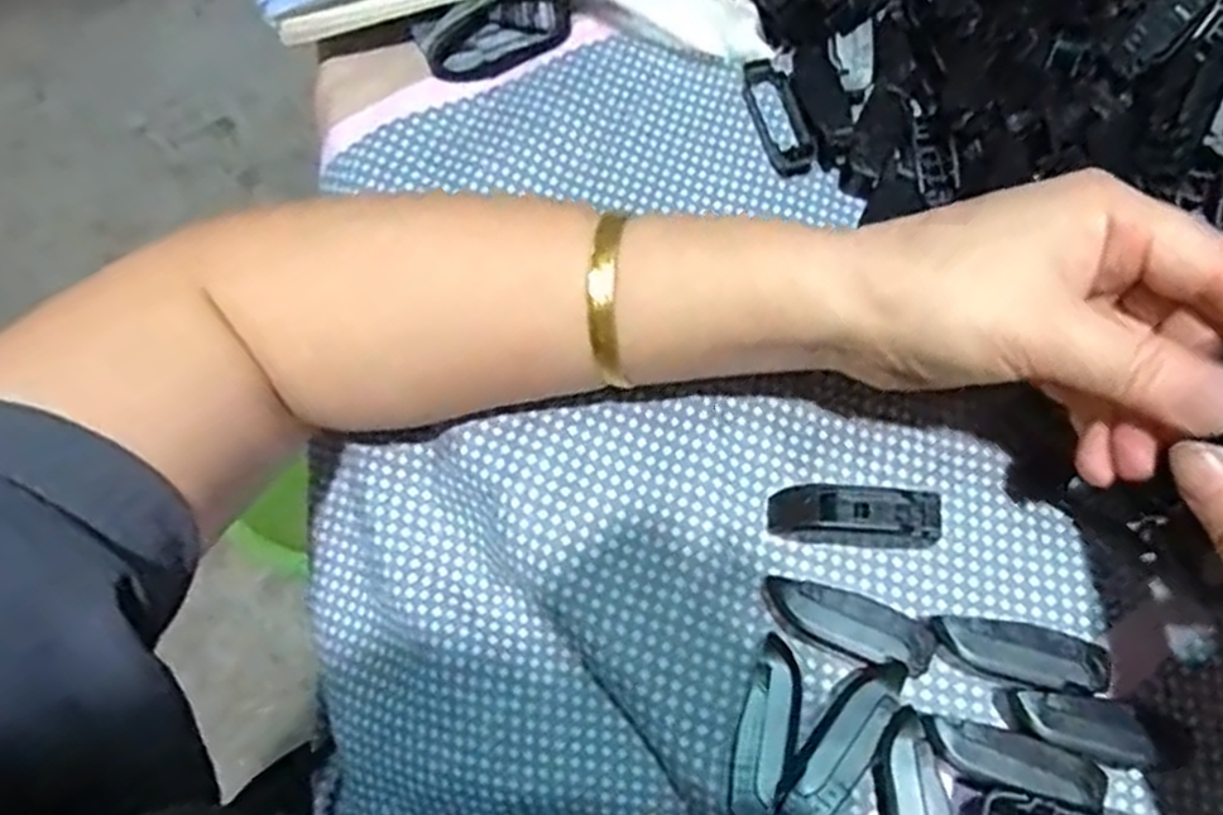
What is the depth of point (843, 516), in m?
0.30
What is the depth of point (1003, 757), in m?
0.27
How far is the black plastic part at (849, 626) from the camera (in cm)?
29.1
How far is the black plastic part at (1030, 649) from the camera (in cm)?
28.9
